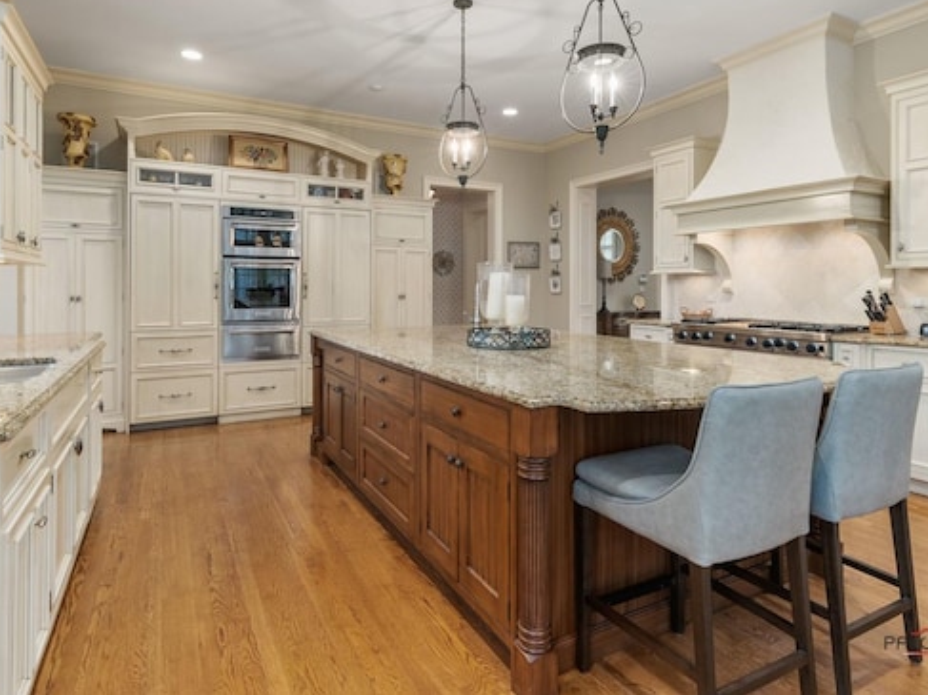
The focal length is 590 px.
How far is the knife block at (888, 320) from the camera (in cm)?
363.1
